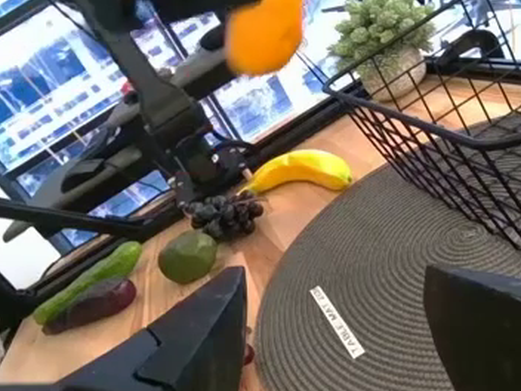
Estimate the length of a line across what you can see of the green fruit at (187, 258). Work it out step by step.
True size ≈ 6.5 cm
Opposite edges: (169, 278), (209, 237)
Apparent size = √((209 - 169)² + (278 - 237)²) = 57 px
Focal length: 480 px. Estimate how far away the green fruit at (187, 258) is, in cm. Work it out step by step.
Distance from the camera = focal length · true size / apparent size = 480 · 6.5 / 57 = 54.7 cm
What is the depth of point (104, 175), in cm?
106.5
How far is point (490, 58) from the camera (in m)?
0.624
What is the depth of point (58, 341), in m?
0.596
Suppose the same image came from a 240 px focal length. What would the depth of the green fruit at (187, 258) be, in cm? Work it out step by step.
Distance from the camera = focal length · true size / apparent size = 240 · 6.5 / 57 = 27.4 cm
